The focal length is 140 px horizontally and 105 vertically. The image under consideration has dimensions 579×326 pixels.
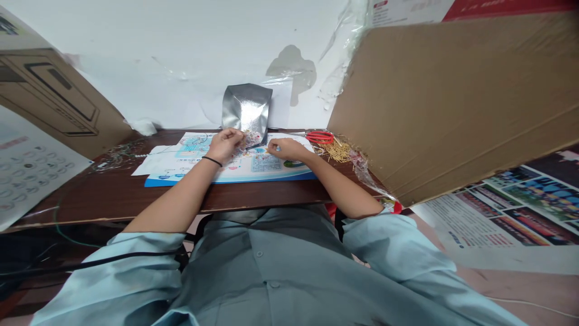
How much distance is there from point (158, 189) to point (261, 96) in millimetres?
428

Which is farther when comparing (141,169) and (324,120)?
(324,120)

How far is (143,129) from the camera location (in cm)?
45.8

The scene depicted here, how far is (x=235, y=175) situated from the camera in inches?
14.17

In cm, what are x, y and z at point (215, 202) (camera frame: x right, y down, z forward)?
(-15.2, 10.8, 30.4)

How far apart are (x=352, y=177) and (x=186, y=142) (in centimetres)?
51.8

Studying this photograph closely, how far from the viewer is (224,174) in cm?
36.1

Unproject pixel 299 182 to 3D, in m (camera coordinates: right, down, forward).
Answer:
(0.031, 0.065, 0.376)

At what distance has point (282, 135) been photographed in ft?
1.75

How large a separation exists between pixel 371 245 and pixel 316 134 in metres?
0.44

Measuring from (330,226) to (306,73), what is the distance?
1.924 ft

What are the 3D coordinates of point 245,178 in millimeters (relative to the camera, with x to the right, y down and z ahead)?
(-103, 47, 355)

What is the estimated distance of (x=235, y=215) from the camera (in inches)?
16.87

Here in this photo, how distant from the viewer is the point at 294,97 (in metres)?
0.47

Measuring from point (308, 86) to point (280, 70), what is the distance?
9.8cm

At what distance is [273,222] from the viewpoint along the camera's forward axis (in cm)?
40.3

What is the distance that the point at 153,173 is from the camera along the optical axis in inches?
13.45

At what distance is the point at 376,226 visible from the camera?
0.23 meters

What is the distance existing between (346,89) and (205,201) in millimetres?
555
